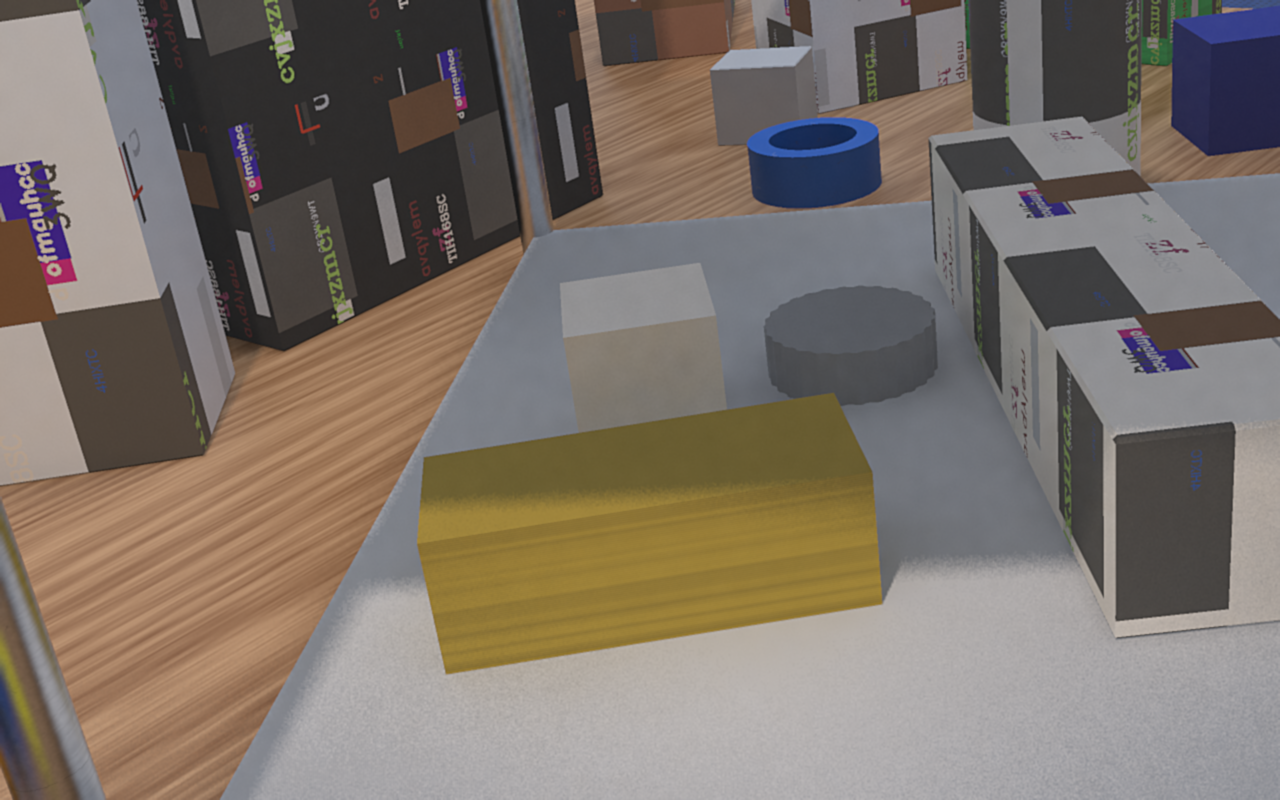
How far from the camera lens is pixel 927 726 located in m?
0.26

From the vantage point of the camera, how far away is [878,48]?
65.5 cm

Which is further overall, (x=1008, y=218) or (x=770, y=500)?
(x=1008, y=218)

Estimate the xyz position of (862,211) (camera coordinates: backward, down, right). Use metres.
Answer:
(-0.494, -0.060, 0.071)

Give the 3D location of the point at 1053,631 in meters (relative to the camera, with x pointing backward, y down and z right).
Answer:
(-0.280, 0.042, 0.074)

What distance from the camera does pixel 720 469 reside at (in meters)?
0.29

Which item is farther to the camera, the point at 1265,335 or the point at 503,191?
the point at 503,191

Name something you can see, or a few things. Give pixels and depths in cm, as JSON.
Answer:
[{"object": "block", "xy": [761, 91], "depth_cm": 61.9}]

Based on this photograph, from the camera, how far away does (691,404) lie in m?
0.35

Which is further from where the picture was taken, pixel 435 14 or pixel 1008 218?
pixel 435 14

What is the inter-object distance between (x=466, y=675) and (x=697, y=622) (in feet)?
0.14

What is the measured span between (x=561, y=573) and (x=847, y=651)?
5.4 centimetres

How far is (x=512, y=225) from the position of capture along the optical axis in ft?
1.84

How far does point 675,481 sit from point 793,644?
3.7 centimetres

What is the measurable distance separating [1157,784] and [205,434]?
0.28 meters

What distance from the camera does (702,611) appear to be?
0.29 metres

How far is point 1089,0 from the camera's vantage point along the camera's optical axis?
0.47 metres

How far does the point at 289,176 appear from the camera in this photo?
48.2cm
